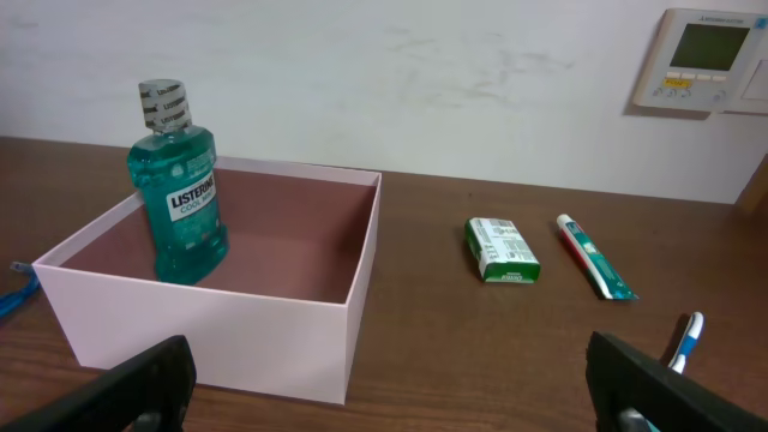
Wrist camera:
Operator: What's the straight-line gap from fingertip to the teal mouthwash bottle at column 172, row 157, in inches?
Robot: Approximately 10.4 in
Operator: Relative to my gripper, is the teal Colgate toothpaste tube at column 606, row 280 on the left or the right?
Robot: Right
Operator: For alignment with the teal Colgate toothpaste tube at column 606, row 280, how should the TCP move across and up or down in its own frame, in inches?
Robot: Right: 9.0 in; down: 6.0 in
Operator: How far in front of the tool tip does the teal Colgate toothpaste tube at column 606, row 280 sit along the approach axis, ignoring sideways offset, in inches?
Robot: Approximately 10.3 in
